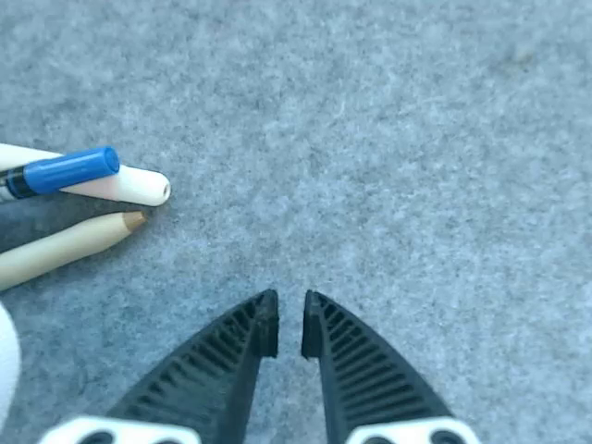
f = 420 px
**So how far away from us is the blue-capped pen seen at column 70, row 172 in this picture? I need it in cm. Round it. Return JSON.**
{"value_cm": 12}

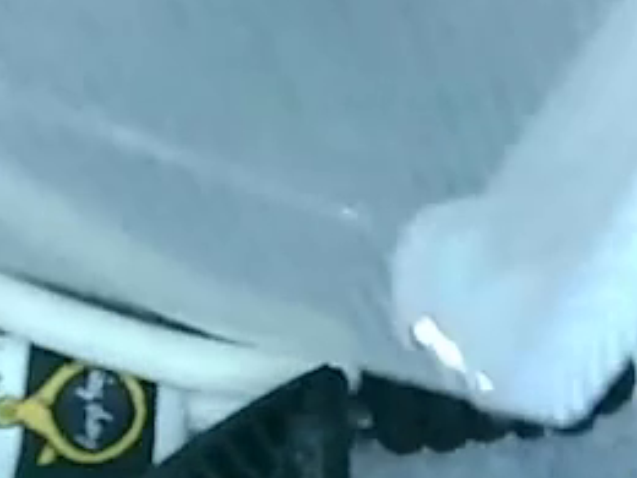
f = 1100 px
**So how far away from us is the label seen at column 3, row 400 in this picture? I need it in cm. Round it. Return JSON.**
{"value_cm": 14}

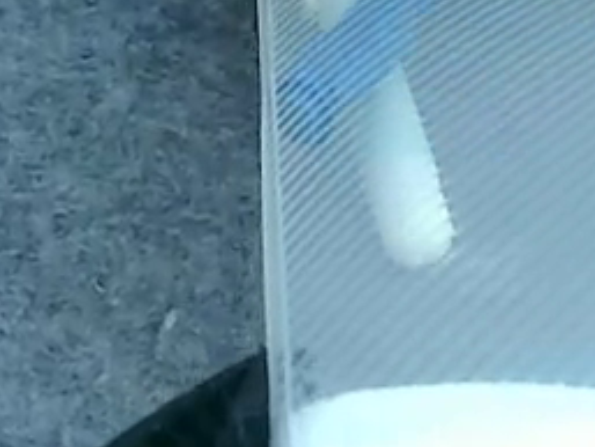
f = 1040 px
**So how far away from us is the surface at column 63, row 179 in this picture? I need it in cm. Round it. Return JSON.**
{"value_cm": 27}

